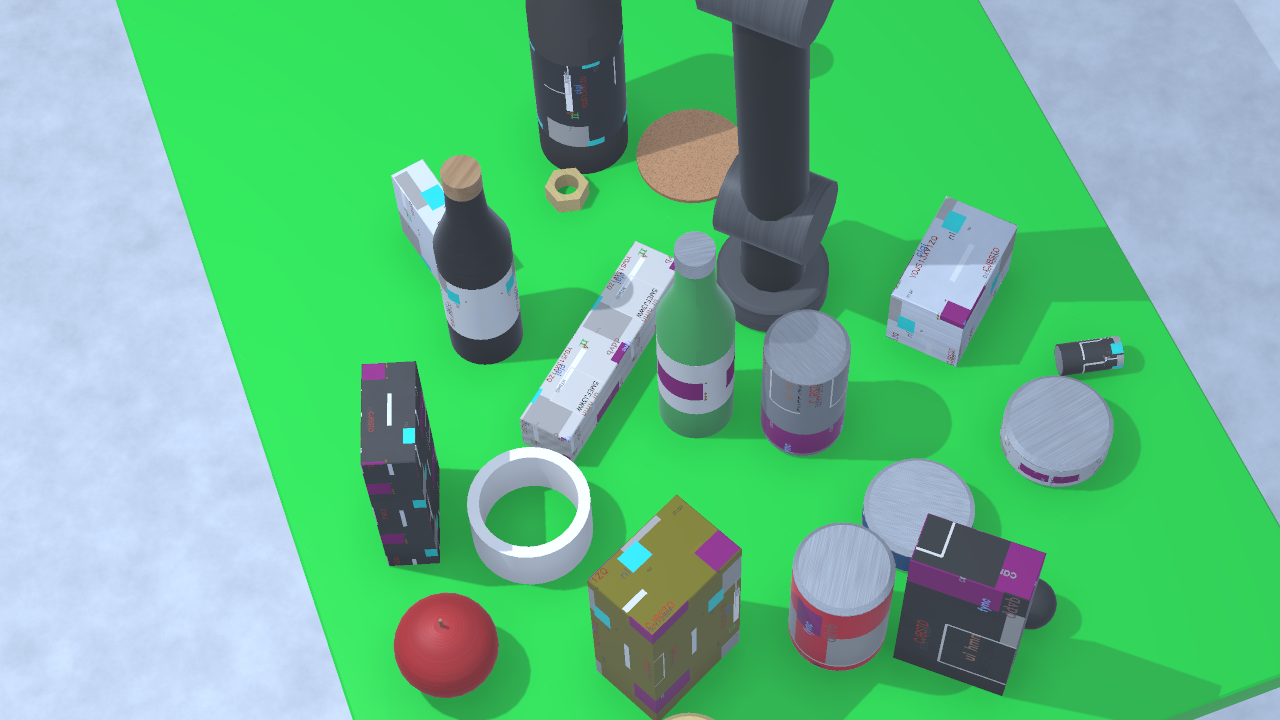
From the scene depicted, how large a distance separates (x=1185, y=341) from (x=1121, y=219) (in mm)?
185

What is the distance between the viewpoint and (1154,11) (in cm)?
301.4

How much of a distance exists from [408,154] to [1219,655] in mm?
788

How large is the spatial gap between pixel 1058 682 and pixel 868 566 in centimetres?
18.8

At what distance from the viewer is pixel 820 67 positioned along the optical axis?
6.623 ft

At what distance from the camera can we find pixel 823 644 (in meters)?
1.694

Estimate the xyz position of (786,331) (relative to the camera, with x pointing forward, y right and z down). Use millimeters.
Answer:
(1743, 110, -21)

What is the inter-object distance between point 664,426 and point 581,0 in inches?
13.46

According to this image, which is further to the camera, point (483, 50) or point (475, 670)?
point (483, 50)

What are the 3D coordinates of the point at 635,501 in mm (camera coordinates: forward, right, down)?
(1811, -4, 111)

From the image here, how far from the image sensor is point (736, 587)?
165.6 cm

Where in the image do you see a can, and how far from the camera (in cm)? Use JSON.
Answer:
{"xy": [911, 501], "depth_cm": 176.6}

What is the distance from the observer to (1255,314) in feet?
9.123

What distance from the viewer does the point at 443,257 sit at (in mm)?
1758

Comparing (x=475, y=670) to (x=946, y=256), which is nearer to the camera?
(x=475, y=670)

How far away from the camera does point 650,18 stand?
2051 millimetres

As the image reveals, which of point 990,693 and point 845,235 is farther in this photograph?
point 845,235

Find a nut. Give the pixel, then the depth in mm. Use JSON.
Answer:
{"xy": [567, 199], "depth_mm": 1935}

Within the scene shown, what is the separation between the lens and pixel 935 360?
6.129ft
